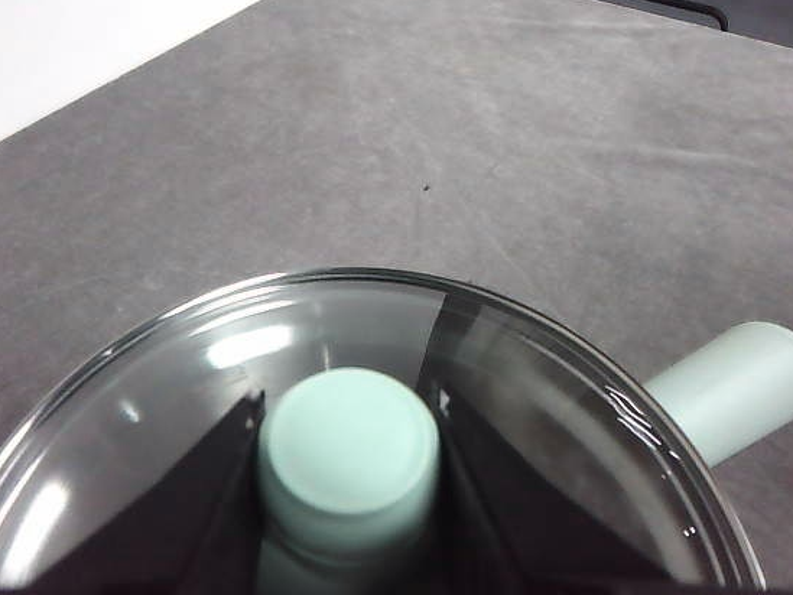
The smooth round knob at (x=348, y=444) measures 2.8cm across.
